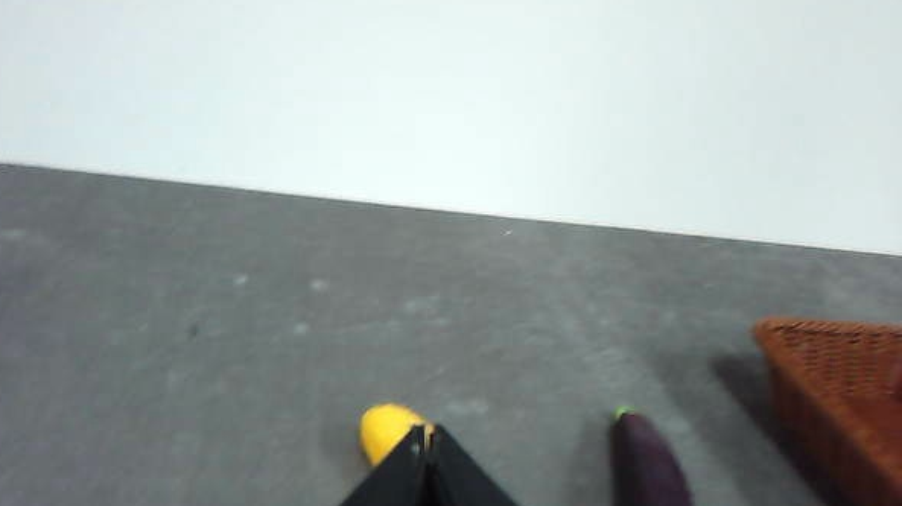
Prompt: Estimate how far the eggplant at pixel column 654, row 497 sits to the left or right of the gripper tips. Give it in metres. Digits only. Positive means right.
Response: 0.13

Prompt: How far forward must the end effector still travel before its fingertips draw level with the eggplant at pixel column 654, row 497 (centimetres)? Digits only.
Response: 22

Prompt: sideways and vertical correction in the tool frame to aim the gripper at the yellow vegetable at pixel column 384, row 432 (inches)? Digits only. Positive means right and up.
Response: (-1, -5)

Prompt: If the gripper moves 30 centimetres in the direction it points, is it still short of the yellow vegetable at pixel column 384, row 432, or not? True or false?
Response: false

